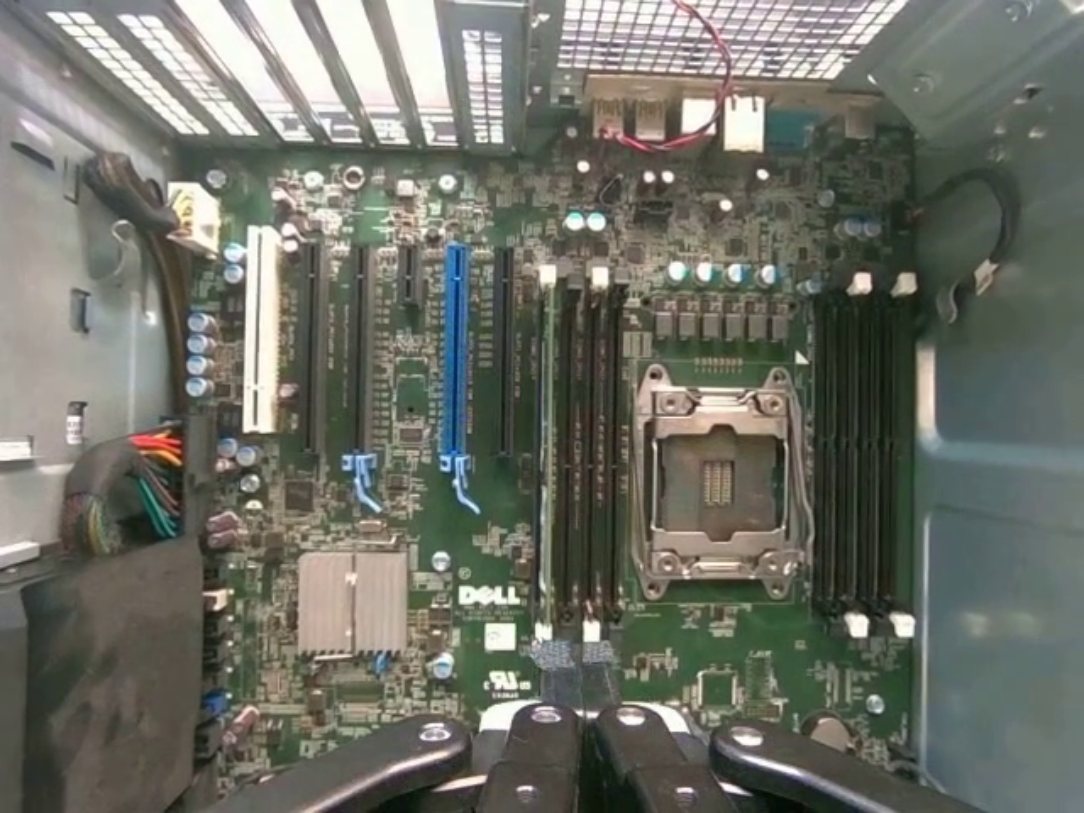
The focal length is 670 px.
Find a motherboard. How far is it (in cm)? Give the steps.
Position in the image: (514, 397)
Edge pixels: (220, 462), (831, 446)
Span in pixels = sqrt((831 - 220)**2 + (462 - 446)**2) = 611 px
True span ~ 26.8 cm
Depth = focal length * true span / span in pixels = 670 * 26.8 / 611 = 29.4 cm
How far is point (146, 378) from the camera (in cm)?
27.1
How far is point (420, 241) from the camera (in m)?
0.297
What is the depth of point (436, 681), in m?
0.293
